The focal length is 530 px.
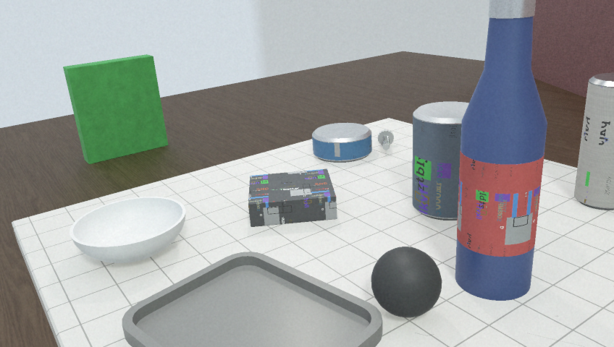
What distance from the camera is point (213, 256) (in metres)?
0.513

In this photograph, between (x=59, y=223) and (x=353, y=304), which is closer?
(x=353, y=304)

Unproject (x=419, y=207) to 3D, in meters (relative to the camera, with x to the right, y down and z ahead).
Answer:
(0.119, 0.036, 0.562)

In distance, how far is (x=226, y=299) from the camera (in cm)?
43.8

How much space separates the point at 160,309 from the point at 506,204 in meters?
0.283

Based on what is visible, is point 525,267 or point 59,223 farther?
point 59,223

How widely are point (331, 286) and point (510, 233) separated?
144mm

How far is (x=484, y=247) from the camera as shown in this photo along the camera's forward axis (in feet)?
1.332

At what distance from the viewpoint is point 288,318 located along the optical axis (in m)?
0.409

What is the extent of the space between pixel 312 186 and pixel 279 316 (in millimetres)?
200

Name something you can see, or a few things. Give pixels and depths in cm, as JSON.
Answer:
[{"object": "bolt", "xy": [385, 139], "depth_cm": 76.2}, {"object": "ball", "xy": [406, 282], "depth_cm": 37.8}, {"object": "tray", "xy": [252, 310], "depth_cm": 42.2}, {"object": "can", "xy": [436, 158], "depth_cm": 52.6}]

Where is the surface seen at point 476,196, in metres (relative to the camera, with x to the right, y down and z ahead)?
(0.127, 0.018, 0.396)

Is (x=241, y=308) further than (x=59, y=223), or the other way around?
(x=59, y=223)

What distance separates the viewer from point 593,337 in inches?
14.61

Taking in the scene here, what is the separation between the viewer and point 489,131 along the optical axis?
37.4 centimetres

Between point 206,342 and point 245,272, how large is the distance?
0.310 ft

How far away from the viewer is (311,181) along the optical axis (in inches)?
23.63

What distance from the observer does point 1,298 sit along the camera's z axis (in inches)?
77.63
